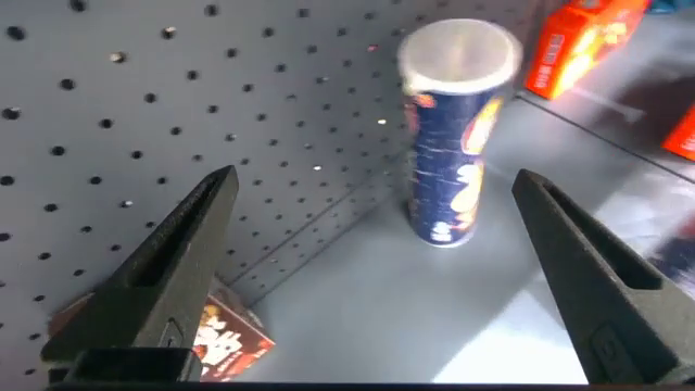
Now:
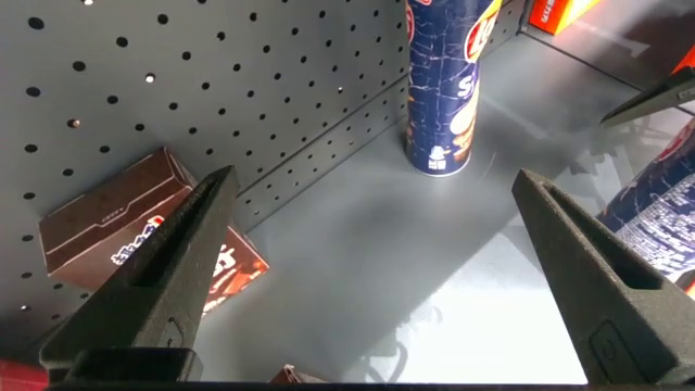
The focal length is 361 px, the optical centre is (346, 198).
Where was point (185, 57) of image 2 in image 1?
[195, 159]
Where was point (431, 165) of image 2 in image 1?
[437, 237]
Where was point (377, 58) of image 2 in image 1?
[379, 136]
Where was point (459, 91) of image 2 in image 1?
[460, 177]
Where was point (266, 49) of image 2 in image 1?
[273, 142]
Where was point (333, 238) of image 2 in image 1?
[339, 312]
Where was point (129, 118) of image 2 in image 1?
[140, 219]
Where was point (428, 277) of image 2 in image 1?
[436, 355]
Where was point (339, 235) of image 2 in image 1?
[345, 308]
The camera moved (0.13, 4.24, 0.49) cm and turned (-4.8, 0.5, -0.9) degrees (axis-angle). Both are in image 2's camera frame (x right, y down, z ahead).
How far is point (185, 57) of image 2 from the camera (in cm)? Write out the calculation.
In image 1: (195, 159)
Lens distortion: small
Corrected for the turn = (195, 159) rotated by (4.8, -0.5, 0.9) degrees = (190, 125)
Parallax in y = 125 - 57 = 68 px
Pixels from centre = 125 - 198 = -73 px
Depth = (focal length * move down - pixels from centre * move ahead) / parallax = (361 * 4.24 - (-73) * 0.49) / 68 = (1530.64 - (-35.77)) / 68 = 1566.41 / 68 = 23.0 cm
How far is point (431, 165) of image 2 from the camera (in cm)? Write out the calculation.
In image 1: (437, 237)
Lens distortion: small
Corrected for the turn = (437, 237) rotated by (4.8, -0.5, 0.9) degrees = (433, 208)
Parallax in y = 208 - 165 = 43 px
Pixels from centre = 208 - 198 = 10 px
Depth = (focal length * move down - pixels from centre * move ahead) / parallax = (361 * 4.24 - 10 * 0.49) / 43 = (1530.64 - 4.9) / 43 = 1525.74 / 43 = 35.5 cm
